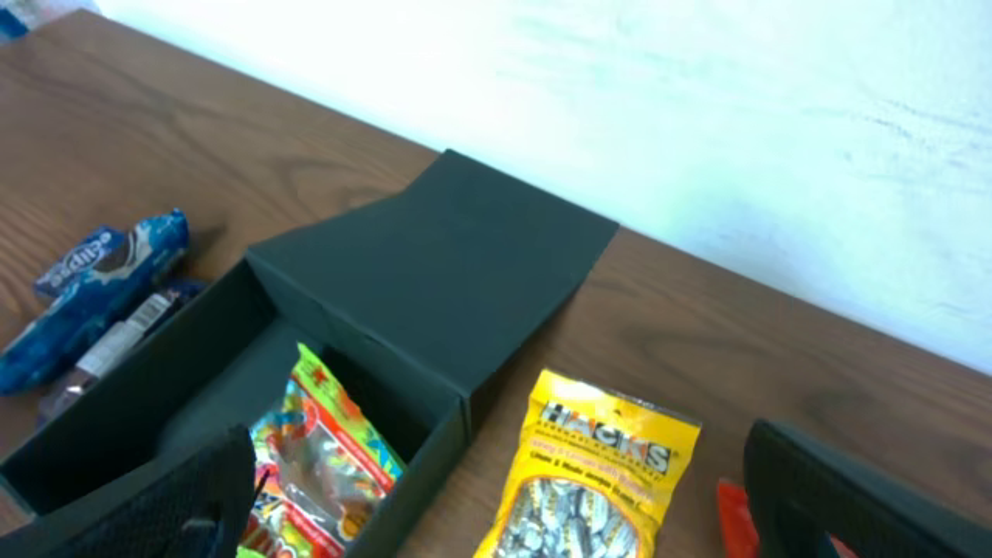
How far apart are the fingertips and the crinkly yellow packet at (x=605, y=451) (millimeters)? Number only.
257
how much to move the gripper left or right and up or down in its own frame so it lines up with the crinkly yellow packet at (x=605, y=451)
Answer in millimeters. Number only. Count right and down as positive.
73, 169
